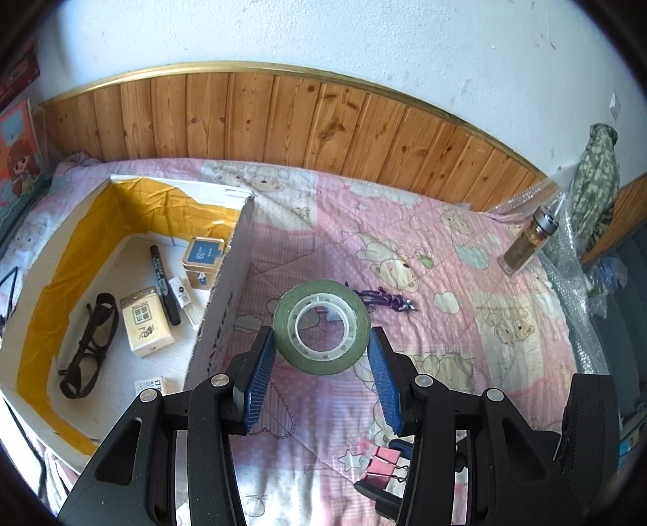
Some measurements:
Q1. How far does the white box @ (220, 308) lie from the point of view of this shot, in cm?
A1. About 19.1 cm from the camera.

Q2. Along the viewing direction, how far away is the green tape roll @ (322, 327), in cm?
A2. 30.6 cm from the camera.

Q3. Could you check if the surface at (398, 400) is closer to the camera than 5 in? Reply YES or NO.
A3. YES.

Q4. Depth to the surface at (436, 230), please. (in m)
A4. Around 0.504 m.

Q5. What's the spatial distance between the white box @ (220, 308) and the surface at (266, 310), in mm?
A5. About 116 mm.

